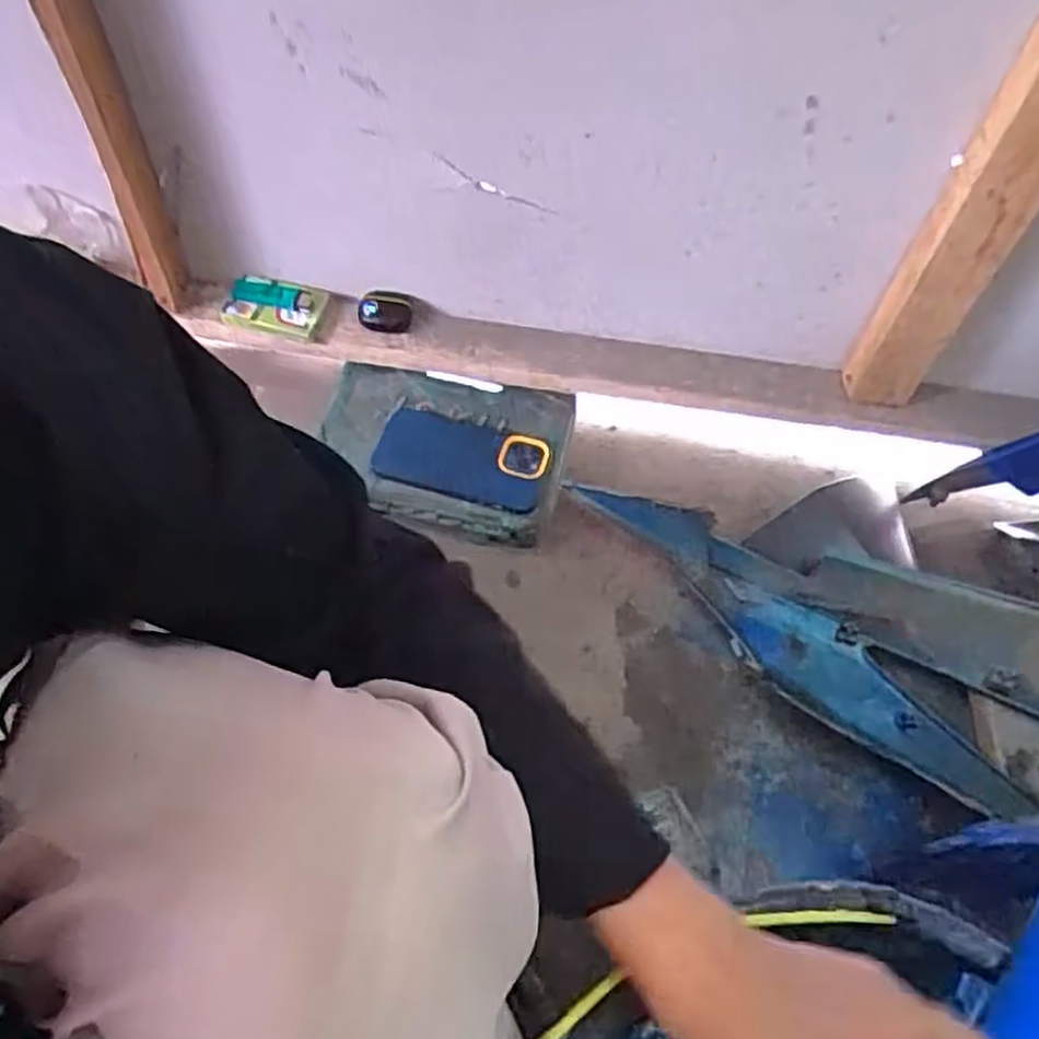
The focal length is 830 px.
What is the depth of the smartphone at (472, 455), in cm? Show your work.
Edge pixels: (377, 443), (542, 488)
Actual size across the view ≈ 16.8 cm
Apparent size = √((542 - 377)² + (488 - 443)²) = 171 px
Distance from the camera = focal length × actual size / apparent size = 830 × 16.8 / 171 = 81.5 cm
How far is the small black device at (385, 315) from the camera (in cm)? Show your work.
Edge pixels: (357, 312), (414, 312)
Actual size across the view ≈ 5.7 cm
Apparent size = 414 - 357 = 57 px
Distance from the camera = focal length × actual size / apparent size = 830 × 5.7 / 57 = 83.0 cm
